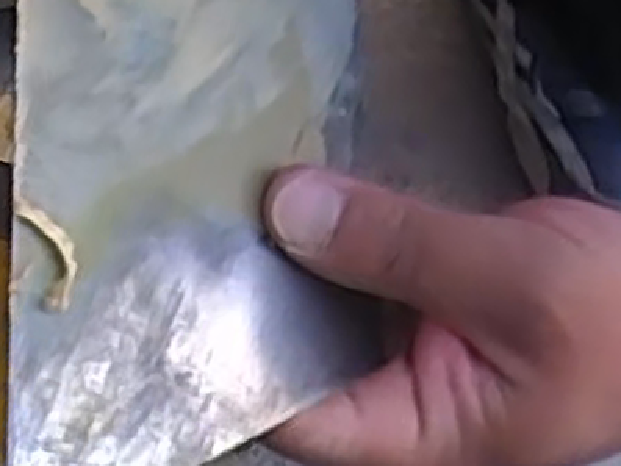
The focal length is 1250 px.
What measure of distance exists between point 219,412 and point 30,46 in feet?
0.282

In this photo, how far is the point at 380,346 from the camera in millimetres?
306

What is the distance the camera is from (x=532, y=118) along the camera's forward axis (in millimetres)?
705

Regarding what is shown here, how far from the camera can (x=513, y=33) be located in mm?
698

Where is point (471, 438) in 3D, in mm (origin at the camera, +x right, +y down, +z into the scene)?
(36, 46, 293)

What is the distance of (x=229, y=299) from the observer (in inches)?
10.76

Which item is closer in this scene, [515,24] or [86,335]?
[86,335]

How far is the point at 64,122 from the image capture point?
0.822ft

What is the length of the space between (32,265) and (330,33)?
0.119 meters

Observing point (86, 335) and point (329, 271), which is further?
point (329, 271)

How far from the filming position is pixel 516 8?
67.1cm

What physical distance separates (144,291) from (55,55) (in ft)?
0.171

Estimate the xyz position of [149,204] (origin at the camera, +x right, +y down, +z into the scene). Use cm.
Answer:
(-3.4, -0.6, 26.2)

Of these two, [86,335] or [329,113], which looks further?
[329,113]

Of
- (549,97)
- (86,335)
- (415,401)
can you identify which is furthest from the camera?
(549,97)

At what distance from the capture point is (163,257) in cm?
26.1

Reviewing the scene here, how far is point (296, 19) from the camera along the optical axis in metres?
0.311

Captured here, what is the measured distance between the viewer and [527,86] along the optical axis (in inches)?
27.75

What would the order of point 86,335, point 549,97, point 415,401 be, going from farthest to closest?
1. point 549,97
2. point 415,401
3. point 86,335

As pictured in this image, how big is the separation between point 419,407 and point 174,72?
3.73 inches

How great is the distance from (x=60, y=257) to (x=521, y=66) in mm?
501

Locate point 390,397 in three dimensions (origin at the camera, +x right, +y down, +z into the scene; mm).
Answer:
(18, 38, 294)

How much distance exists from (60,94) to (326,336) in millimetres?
87
